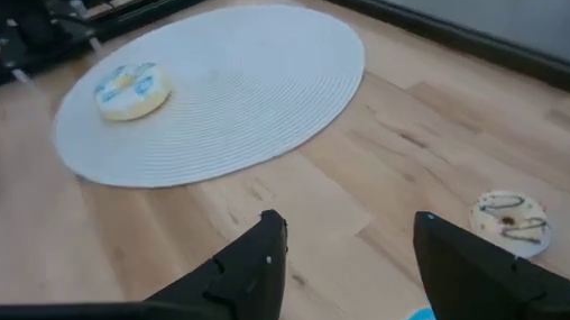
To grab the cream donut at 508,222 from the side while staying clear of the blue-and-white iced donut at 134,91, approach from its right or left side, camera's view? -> Right.
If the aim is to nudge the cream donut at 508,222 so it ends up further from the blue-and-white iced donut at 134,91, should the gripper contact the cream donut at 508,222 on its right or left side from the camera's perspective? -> Left.
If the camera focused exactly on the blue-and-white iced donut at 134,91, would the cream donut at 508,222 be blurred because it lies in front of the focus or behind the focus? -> In front of the focus.
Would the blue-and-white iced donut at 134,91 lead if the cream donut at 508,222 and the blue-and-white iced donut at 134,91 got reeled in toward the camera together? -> No.
